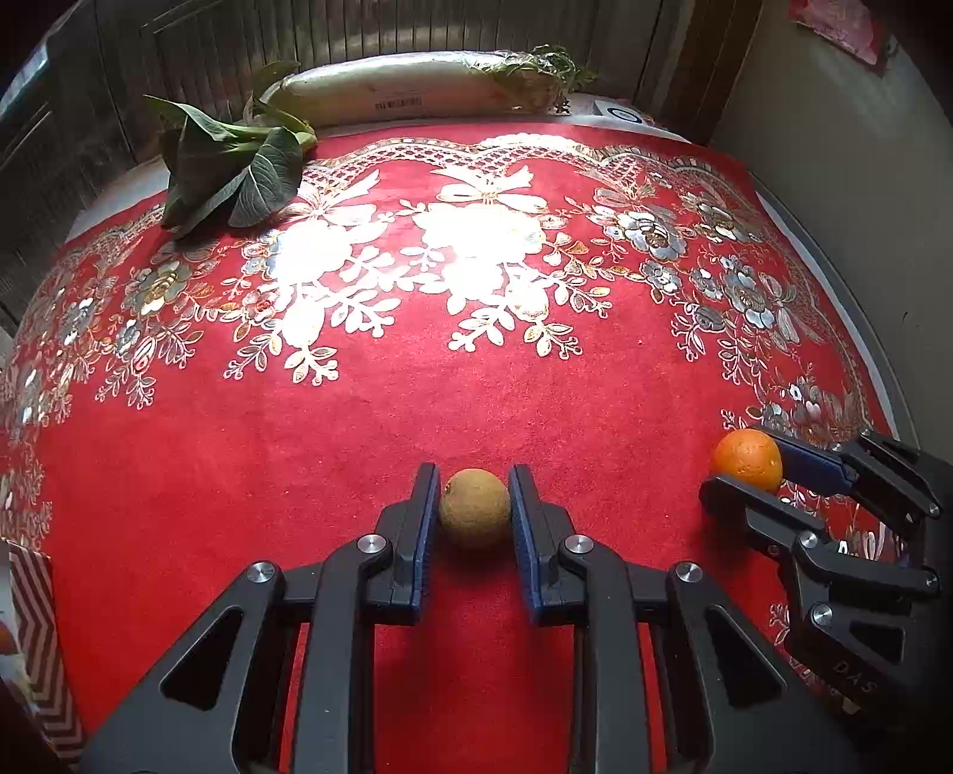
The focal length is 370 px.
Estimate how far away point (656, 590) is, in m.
0.07
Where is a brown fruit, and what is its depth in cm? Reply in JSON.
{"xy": [475, 503], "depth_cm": 10.7}
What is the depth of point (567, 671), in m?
0.10
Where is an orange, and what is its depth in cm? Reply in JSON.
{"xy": [749, 455], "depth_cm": 10.7}
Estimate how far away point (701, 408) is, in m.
0.15
